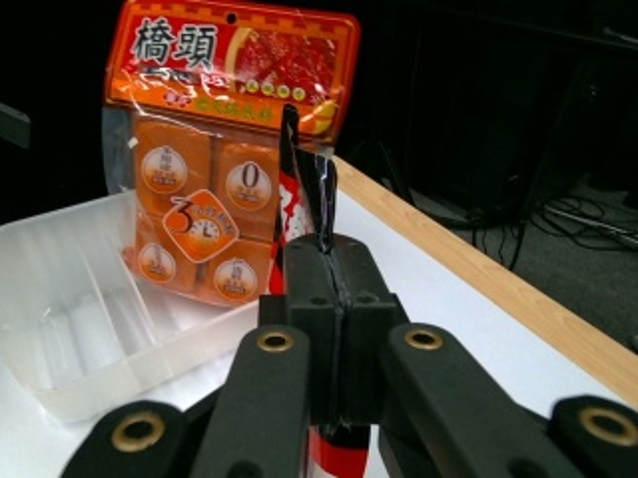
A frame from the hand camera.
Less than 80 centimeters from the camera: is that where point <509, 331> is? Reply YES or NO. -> YES
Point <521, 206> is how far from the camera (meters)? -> 1.635 meters
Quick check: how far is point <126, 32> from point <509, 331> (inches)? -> 15.5 inches
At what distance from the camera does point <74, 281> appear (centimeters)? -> 36.6 centimeters
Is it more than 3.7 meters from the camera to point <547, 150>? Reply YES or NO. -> NO
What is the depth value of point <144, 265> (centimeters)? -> 35.5 centimeters
